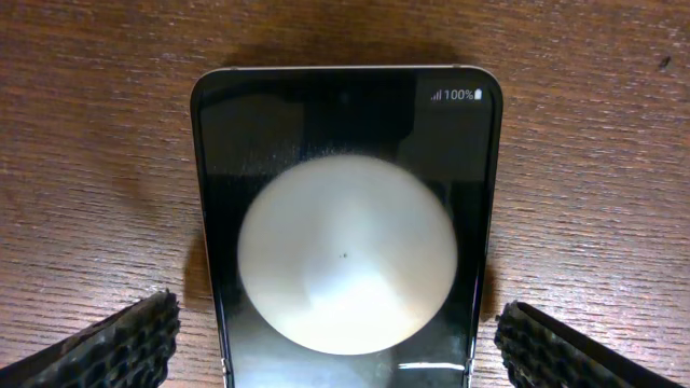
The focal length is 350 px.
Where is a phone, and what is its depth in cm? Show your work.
Position in the image: (405, 114)
Opposite edges: (204, 229), (489, 225)
Span in the image = sqrt((489 - 204)^2 + (229 - 225)^2) = 285 px
True span: about 7.2 cm
Distance = focal length * true span / span in the image = 350 * 7.2 / 285 = 8.8 cm
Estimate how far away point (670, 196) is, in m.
0.092
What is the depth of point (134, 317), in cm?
7.8
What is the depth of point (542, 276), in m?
0.098
